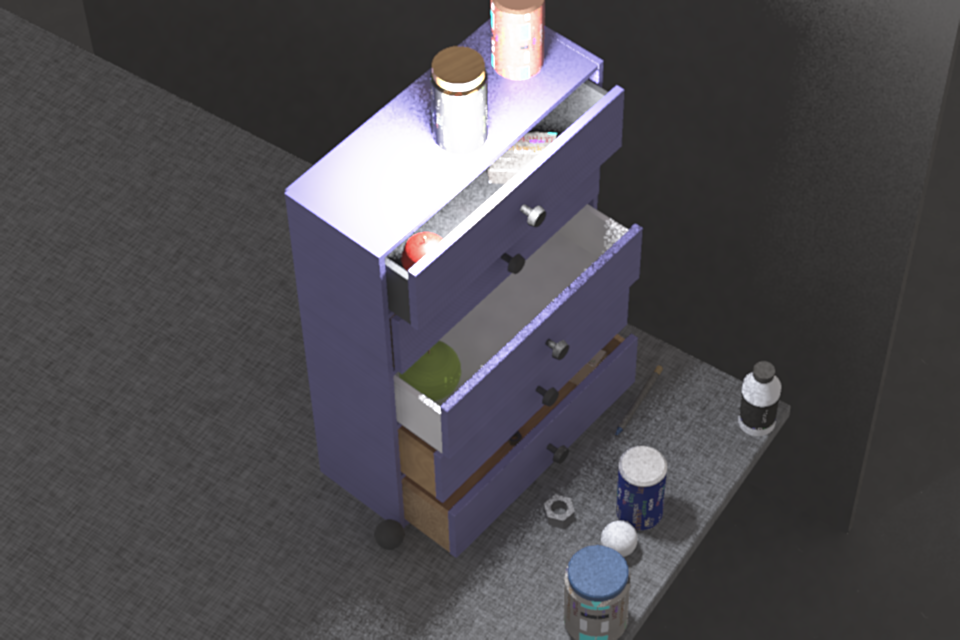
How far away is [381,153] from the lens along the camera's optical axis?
2752 millimetres

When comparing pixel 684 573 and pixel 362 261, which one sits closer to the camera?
pixel 362 261

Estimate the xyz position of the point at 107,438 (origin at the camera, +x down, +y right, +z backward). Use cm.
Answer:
(17.1, -53.9, -323.7)

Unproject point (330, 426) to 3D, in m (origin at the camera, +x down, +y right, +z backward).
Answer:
(0.146, -0.205, -3.071)

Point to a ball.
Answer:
(389, 534)

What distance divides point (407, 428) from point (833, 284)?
875 millimetres

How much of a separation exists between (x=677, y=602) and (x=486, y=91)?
5.161 feet

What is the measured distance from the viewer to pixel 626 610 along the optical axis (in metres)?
2.987

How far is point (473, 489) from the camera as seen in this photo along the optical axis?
9.955 feet

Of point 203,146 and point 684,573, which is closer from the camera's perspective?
point 203,146

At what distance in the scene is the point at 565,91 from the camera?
2.811 meters

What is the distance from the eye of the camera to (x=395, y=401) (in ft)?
9.552

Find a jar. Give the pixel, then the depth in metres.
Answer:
[459,100], 2.664 metres

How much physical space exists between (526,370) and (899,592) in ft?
4.391

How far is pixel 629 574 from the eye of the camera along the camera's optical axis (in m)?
2.958

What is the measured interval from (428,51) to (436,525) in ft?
3.393

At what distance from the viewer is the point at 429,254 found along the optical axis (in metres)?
2.667

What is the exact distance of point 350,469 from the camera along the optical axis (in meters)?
3.118

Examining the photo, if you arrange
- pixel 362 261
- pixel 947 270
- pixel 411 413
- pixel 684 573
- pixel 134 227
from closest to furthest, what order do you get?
pixel 362 261, pixel 411 413, pixel 134 227, pixel 684 573, pixel 947 270
